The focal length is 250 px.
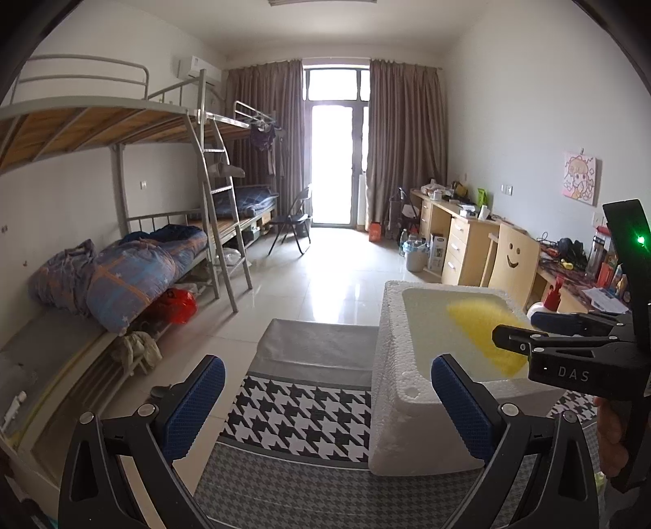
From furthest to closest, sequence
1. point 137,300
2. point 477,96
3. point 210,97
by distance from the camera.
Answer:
point 210,97
point 477,96
point 137,300

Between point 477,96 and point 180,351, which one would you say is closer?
point 180,351

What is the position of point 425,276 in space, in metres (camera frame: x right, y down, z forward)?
(0.960, -0.067, 2.328)

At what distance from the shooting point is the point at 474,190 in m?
2.30

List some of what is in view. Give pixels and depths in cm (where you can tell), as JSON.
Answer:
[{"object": "box", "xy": [391, 366]}, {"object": "black-and-white houndstooth cloth", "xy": [301, 411], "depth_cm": 29.6}, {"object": "plain grey cloth", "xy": [322, 346], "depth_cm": 41.3}]

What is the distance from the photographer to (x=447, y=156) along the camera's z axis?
2.95 m

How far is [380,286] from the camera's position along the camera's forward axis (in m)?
2.16

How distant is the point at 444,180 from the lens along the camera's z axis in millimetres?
3096

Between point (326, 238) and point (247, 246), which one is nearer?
point (247, 246)

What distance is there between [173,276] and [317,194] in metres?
2.85

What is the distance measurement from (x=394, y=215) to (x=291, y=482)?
10.199 feet

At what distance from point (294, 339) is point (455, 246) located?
5.722 feet

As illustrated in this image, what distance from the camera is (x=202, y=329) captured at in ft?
4.98

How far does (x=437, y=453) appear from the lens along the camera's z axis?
0.17 m

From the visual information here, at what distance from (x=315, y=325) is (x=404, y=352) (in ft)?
0.97

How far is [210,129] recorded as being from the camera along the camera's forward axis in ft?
5.24

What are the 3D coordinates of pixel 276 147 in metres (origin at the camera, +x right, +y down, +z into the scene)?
(-0.679, -1.802, 2.932)

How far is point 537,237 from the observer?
1312 mm
